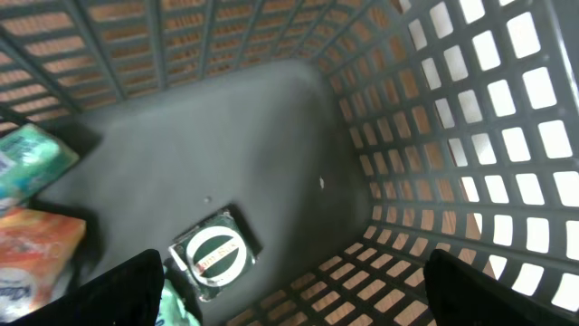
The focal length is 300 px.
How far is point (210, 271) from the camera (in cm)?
27.3
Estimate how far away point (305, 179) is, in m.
0.342
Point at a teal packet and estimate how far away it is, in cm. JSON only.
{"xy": [37, 158], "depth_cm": 20.8}
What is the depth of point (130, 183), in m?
0.276
